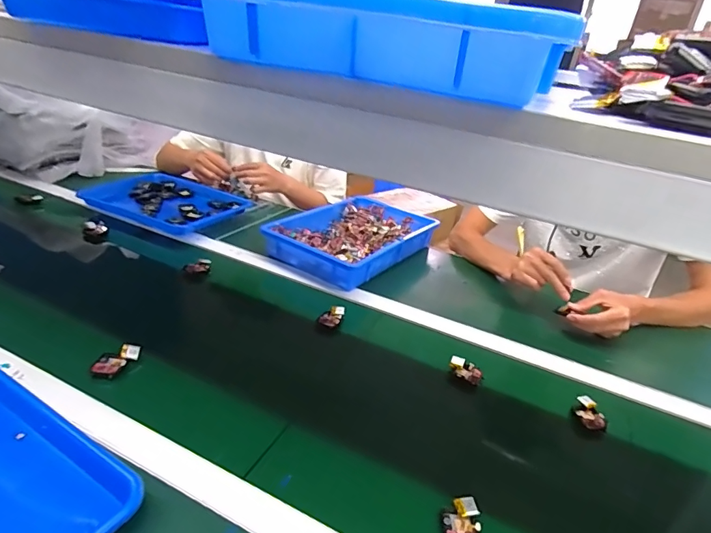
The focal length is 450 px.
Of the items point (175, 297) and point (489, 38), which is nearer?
point (489, 38)

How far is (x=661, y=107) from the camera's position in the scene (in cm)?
22.6

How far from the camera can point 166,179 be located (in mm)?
1153

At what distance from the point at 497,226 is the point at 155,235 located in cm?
78.0

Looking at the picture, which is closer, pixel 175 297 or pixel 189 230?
pixel 189 230

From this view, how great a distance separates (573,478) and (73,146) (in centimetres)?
140.1

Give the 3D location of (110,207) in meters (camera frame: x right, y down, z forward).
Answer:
(-0.592, -0.143, 1.120)

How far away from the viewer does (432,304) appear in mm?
1025

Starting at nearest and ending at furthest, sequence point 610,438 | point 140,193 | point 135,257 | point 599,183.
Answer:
1. point 599,183
2. point 610,438
3. point 140,193
4. point 135,257

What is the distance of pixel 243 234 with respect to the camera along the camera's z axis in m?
1.09

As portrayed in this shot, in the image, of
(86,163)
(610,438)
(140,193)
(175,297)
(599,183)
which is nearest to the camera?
(599,183)

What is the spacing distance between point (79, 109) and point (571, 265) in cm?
122.9

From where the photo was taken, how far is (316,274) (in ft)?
2.96

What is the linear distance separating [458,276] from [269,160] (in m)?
0.61

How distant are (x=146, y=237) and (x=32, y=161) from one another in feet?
1.34

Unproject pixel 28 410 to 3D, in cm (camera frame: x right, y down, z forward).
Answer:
(-37.2, 16.5, 52.8)

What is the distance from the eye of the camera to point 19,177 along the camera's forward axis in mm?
1158

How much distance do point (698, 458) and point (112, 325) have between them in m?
1.54

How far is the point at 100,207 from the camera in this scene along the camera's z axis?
1.10m

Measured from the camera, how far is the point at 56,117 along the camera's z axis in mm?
1119

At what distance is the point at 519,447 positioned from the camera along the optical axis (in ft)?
3.21

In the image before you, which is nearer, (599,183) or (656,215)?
(656,215)

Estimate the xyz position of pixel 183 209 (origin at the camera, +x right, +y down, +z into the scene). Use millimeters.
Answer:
(-394, -132, 1060)
